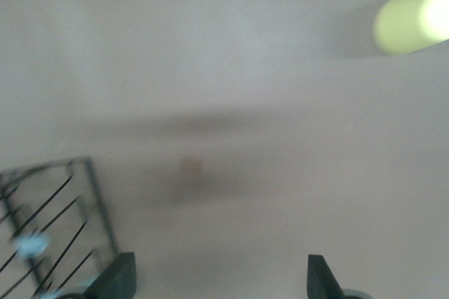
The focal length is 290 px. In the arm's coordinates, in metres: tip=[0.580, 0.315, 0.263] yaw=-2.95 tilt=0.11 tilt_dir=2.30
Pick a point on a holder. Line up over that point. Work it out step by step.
Holder: at (53, 214)
Going straight down, the gripper lands at: (223, 156)
Offset right in the image ~ -0.253 m
Offset up in the image ~ -0.080 m
Image right, in the arm's axes = (cos(yaw), sin(yaw)) = (cos(-2.95), sin(-2.95)) = (-0.982, -0.190)
Image up, in the arm's axes = (-sin(yaw), cos(yaw)) = (0.190, -0.982)
Move = offset right * image right + offset up * image up = -0.253 * (-0.982, -0.190) + (-0.080) * (0.190, -0.982) = (0.233, 0.127) m
Goal = tip + move = (0.580, 0.315) + (0.233, 0.127) = (0.813, 0.442) m
Length of the move = sqrt(0.233**2 + 0.127**2) = 0.265 m
Lined up before moving (within 0.02 m)? 0.265 >= 0.02, so no
